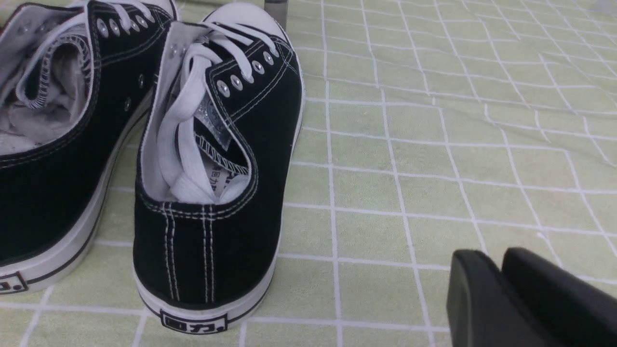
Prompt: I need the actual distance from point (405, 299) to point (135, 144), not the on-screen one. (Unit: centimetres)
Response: 20

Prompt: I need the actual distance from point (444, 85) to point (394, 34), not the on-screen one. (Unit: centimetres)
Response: 10

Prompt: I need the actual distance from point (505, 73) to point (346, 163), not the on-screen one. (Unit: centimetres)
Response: 24

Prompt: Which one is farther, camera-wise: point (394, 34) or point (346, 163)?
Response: point (394, 34)

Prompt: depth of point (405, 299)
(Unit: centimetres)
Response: 24

